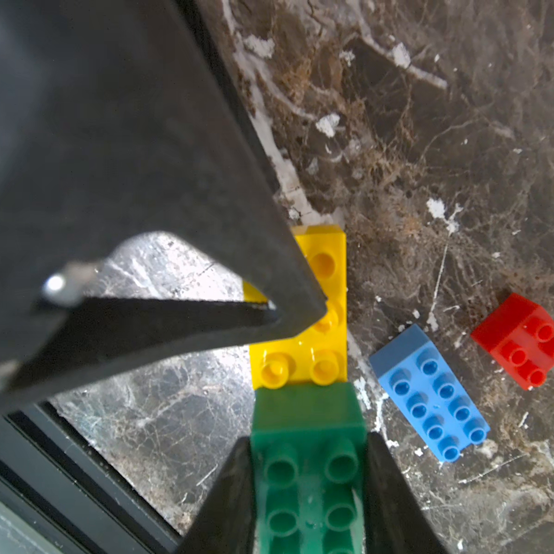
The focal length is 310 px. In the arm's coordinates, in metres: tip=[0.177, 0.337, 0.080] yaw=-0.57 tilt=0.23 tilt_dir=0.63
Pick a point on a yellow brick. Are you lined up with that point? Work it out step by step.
Yellow brick: pixel (300, 365)
Spot straight below the gripper: (311, 453)
Gap right in the image: about -0.002 m
Gap up in the image: about 0.022 m
Image right, in the arm's axes = (cos(yaw), sin(yaw)) = (cos(-0.57), sin(-0.57)) = (0.842, -0.540)
Image up, in the arm's axes = (-sin(yaw), cos(yaw)) = (0.540, 0.842)
Move = gap right * image right + gap up * image up = -0.002 * (0.842, -0.540) + 0.022 * (0.540, 0.842) = (0.010, 0.020) m
Target = tip + move = (0.177, 0.337) + (0.010, 0.020) = (0.187, 0.357) m
Length of the move = sqrt(0.010^2 + 0.020^2) = 0.022 m
Lined up (within 0.02 m)? 0.022 >= 0.02, so no
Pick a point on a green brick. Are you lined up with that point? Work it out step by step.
Green brick: pixel (307, 416)
Spot straight below the gripper: (311, 453)
Gap right in the image: about -0.001 m
Gap up in the image: about 0.015 m
Image right, in the arm's axes = (cos(yaw), sin(yaw)) = (cos(-0.57), sin(-0.57)) = (0.842, -0.540)
Image up, in the arm's axes = (-sin(yaw), cos(yaw)) = (0.540, 0.842)
Move = gap right * image right + gap up * image up = -0.001 * (0.842, -0.540) + 0.015 * (0.540, 0.842) = (0.007, 0.013) m
Target = tip + move = (0.177, 0.337) + (0.007, 0.013) = (0.184, 0.350) m
Length of the move = sqrt(0.007^2 + 0.013^2) = 0.015 m
Lined up (within 0.02 m)? 0.015 < 0.02, so yes
